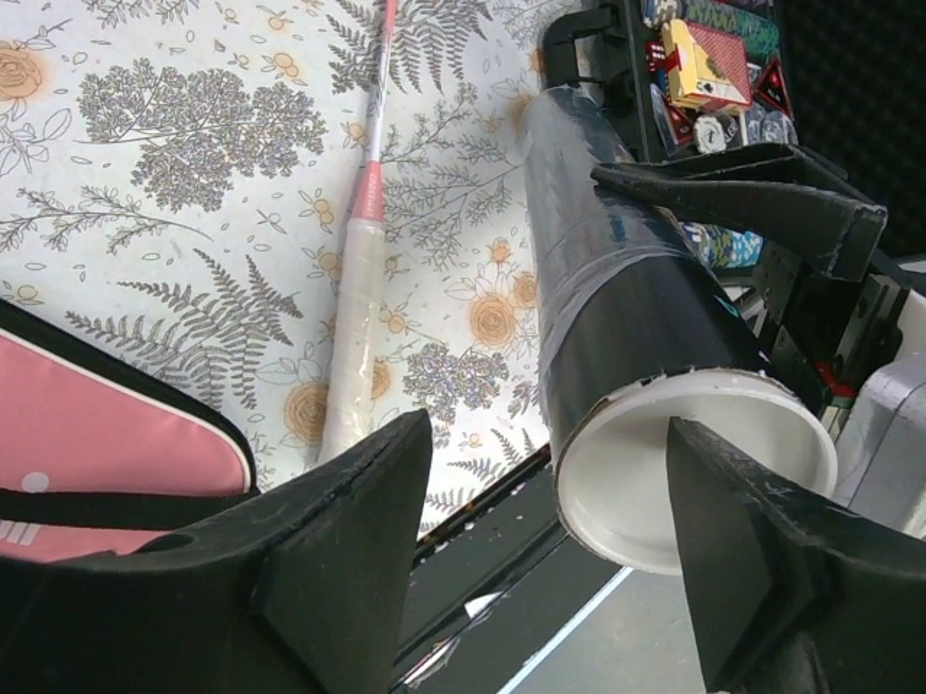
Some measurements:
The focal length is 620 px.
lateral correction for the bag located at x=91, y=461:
Left.
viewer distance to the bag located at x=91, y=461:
0.32 m.
